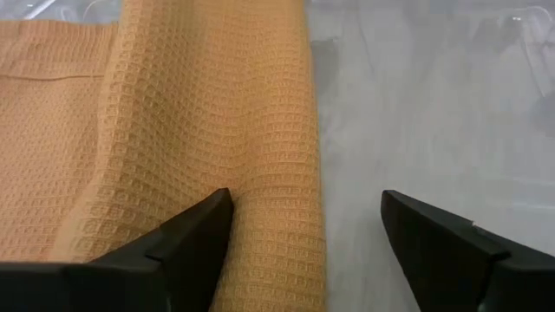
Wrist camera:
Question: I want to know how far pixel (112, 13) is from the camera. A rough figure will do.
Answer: 21 cm

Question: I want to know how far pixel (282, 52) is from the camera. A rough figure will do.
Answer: 13 cm

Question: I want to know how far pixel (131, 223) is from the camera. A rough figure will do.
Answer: 9 cm

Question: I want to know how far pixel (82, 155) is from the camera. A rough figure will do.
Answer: 13 cm

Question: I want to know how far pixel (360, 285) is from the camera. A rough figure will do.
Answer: 10 cm

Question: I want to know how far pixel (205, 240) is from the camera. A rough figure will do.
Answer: 8 cm

